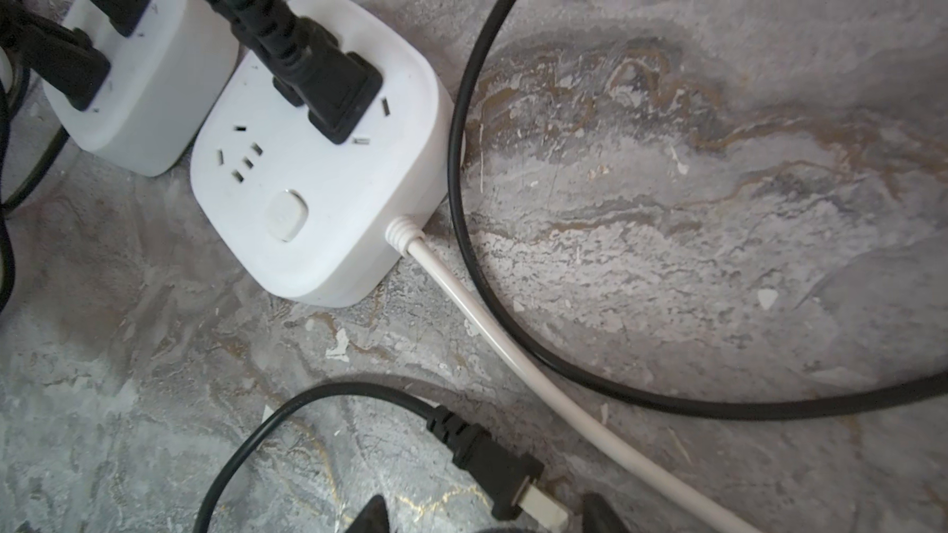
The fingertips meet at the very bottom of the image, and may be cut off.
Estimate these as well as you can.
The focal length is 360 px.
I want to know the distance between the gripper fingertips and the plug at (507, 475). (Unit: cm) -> 1.7 cm
